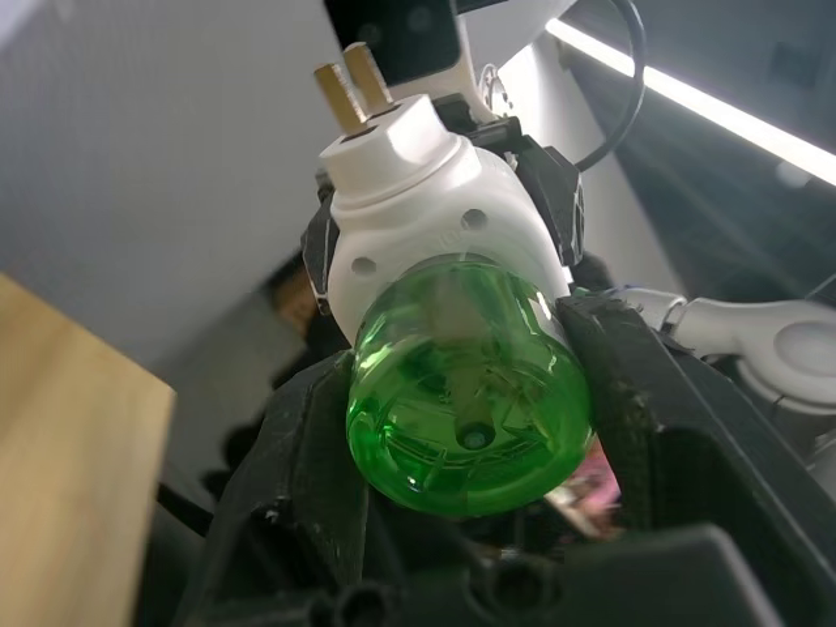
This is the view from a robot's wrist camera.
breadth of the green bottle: 3.9 centimeters
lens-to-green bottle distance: 8.4 centimeters
